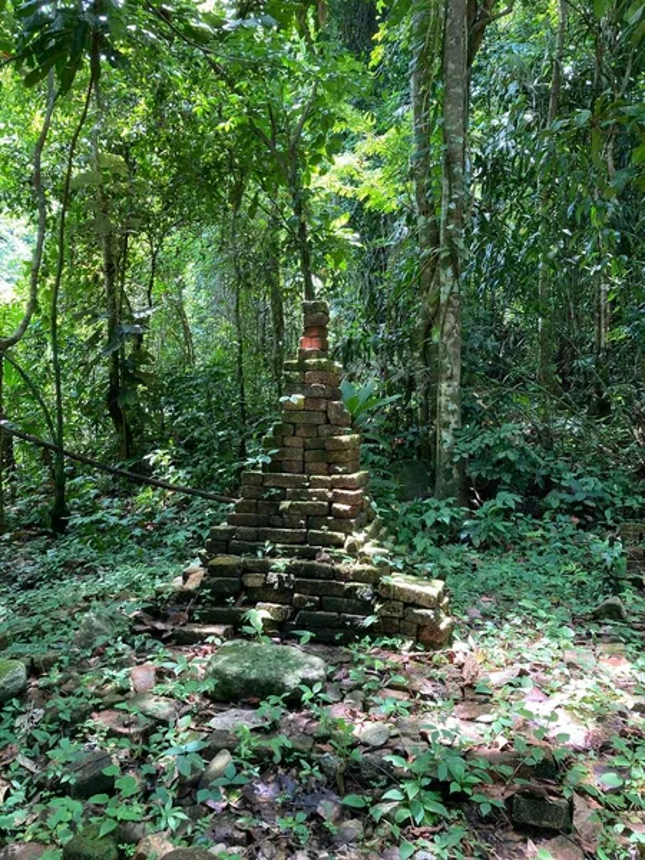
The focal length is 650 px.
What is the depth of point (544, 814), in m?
2.193
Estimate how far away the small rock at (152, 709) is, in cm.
277.9
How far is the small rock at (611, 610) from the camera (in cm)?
398.6
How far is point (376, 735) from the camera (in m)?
2.594
